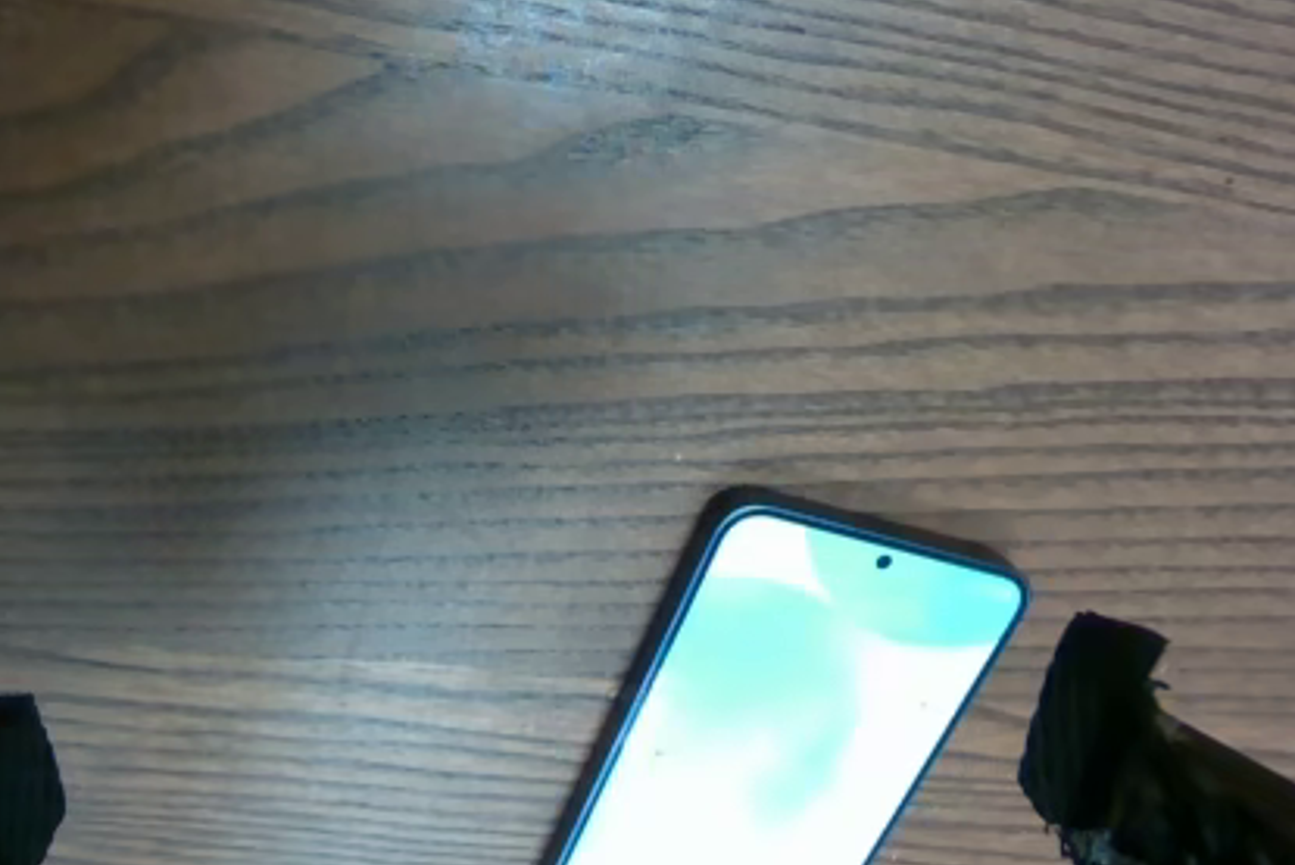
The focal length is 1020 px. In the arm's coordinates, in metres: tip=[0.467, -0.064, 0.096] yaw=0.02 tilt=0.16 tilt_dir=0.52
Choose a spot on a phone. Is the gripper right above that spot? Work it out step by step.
Phone: pixel (834, 622)
Going straight down, the gripper lands at: (427, 374)
Offset right in the picture: about 0.083 m
Offset up in the picture: about -0.056 m
Picture right, in the arm's axes = (cos(yaw), sin(yaw)) = (cos(0.02), sin(0.02)) = (1.000, 0.020)
Picture up, in the arm's axes = (-sin(yaw), cos(yaw)) = (-0.020, 1.000)
Move = offset right * picture right + offset up * picture up = 0.083 * (1.000, 0.020) + (-0.056) * (-0.020, 1.000) = (0.084, -0.054) m
New position = tip + move = (0.467, -0.064) + (0.084, -0.054) = (0.551, -0.118) m
Distance to move = sqrt(0.084^2 + (-0.054)^2) = 0.100 m
Lined up (within 0.02 m)? 0.100 >= 0.02, so no
